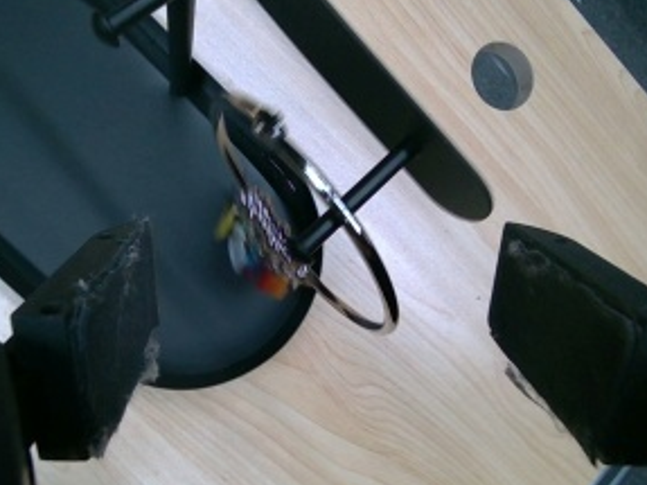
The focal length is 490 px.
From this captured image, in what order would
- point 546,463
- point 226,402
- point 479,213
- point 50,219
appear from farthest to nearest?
point 546,463 > point 226,402 > point 50,219 > point 479,213

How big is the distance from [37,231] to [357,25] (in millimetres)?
244

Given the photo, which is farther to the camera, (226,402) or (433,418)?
(433,418)

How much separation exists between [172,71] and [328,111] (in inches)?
4.09

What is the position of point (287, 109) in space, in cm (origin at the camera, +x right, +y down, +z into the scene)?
(-2.4, -8.7, 31.7)

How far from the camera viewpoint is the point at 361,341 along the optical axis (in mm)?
322

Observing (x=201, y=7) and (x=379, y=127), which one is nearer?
(x=379, y=127)

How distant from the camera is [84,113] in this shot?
0.918 feet

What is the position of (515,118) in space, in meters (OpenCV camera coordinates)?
(0.138, -0.090, 0.366)

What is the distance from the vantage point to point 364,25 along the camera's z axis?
1.099 ft

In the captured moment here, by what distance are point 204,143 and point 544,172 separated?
0.246 metres

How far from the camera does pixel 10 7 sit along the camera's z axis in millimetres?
268

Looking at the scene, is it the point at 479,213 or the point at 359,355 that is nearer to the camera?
the point at 479,213

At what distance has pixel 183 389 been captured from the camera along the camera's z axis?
11.19 inches

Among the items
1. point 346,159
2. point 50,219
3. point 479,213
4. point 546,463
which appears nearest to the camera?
point 479,213

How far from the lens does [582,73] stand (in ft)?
1.260

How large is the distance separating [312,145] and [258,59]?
6.5 cm

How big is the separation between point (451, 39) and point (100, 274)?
34.3 centimetres

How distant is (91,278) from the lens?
0.230 feet

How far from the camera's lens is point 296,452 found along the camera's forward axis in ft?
1.013

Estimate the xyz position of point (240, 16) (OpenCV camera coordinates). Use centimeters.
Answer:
(-5.4, -14.6, 31.0)

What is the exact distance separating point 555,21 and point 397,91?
332 millimetres

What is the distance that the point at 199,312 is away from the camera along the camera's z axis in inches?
11.67
